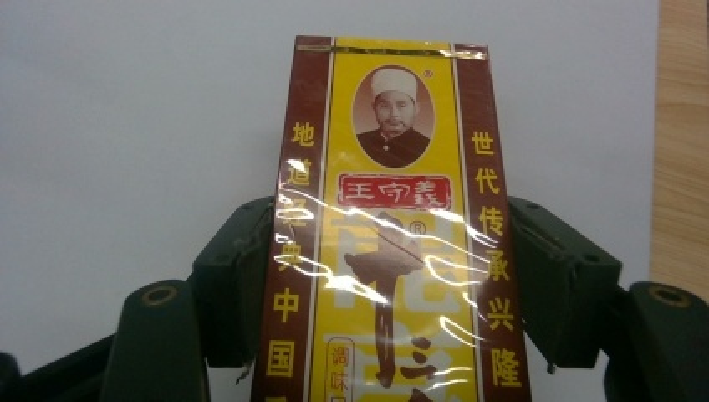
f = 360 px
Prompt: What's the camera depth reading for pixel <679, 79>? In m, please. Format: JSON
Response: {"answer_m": 0.196}

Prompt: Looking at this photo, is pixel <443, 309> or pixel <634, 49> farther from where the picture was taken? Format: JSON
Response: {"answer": "pixel <634, 49>"}

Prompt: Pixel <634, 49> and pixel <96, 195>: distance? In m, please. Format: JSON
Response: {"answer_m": 0.268}

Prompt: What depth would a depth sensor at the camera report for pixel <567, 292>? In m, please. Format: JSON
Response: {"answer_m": 0.066}

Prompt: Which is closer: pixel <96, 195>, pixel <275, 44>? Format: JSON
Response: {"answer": "pixel <96, 195>"}

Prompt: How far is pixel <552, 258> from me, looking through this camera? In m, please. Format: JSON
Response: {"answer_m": 0.069}

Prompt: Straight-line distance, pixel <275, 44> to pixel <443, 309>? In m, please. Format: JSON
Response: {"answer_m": 0.157}

